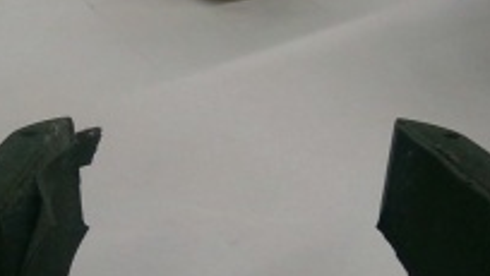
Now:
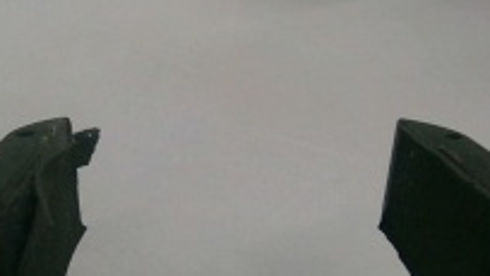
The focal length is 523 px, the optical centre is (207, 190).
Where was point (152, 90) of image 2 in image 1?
hidden
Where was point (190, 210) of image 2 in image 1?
out of view
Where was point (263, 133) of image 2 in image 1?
[167, 201]
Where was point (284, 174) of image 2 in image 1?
[185, 241]
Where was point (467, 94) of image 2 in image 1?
[365, 139]
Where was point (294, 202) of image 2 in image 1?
[193, 270]
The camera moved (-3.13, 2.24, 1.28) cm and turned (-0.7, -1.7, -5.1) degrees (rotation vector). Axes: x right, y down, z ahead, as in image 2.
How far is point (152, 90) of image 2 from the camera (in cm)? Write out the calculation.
Match in image 1: hidden, so can't triangulate
Estimated depth ≈ 20.7 cm
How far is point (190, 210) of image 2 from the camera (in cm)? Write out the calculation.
Match in image 1: out of view, so can't triangulate
Estimated depth ≈ 17.0 cm
